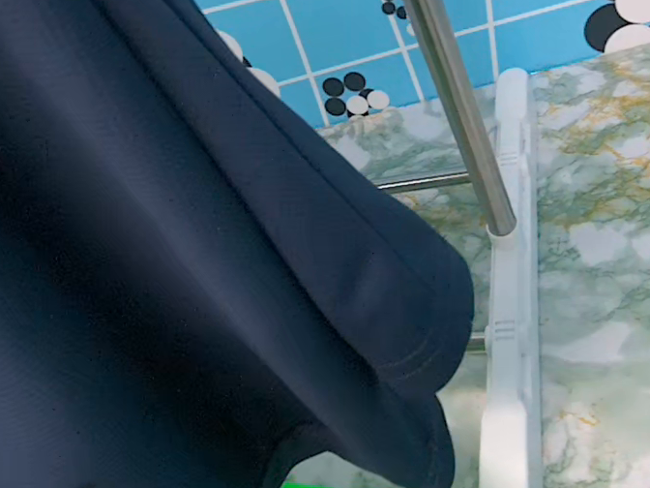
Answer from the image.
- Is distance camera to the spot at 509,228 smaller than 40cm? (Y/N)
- N
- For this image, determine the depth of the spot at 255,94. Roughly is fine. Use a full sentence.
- From where the picture was taken, the spot at 255,94 is about 18cm away.
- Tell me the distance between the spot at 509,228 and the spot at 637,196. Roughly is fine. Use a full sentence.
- The estimated distance from the spot at 637,196 to the spot at 509,228 is 13cm.
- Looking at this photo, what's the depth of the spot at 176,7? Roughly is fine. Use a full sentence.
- The camera sees the spot at 176,7 at a depth of 17cm.
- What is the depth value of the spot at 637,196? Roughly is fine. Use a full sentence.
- From the viewpoint of this photo, the spot at 637,196 is 52cm away.
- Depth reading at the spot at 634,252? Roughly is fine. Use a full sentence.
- The range from the camera to the spot at 634,252 is 49cm.
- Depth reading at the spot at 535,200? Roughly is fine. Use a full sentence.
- Relative to the camera, the spot at 535,200 sits at a depth of 56cm.
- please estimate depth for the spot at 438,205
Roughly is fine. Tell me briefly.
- The scene depth at the spot at 438,205 is 61cm.
